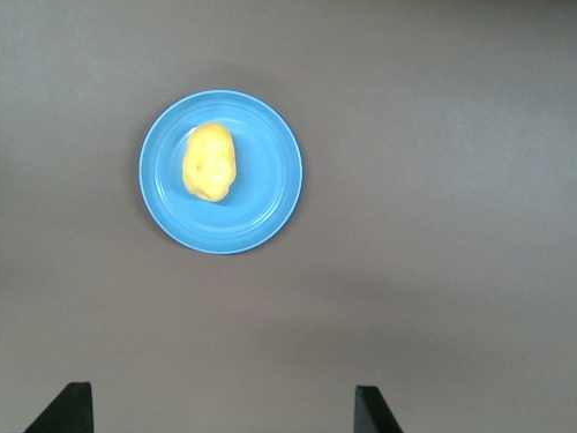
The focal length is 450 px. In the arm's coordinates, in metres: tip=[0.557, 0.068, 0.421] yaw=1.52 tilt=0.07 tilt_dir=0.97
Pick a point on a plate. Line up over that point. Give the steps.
Plate: at (232, 225)
Where the gripper would land: (225, 231)
Offset right in the picture ≈ 0.009 m
Offset up in the picture ≈ 0.006 m
Picture right, in the arm's axes = (cos(yaw), sin(yaw)) = (cos(1.52), sin(1.52)) = (0.051, 0.999)
Picture up, in the arm's axes = (-sin(yaw), cos(yaw)) = (-0.999, 0.051)
Move = offset right * picture right + offset up * picture up = 0.009 * (0.051, 0.999) + 0.006 * (-0.999, 0.051) = (-0.006, 0.009) m
New position = tip + move = (0.557, 0.068) + (-0.006, 0.009) = (0.551, 0.077) m
Length of the move = sqrt((-0.006)^2 + 0.009^2) = 0.011 m
Already lined up (within 0.02 m)? 0.011 < 0.02, so yes
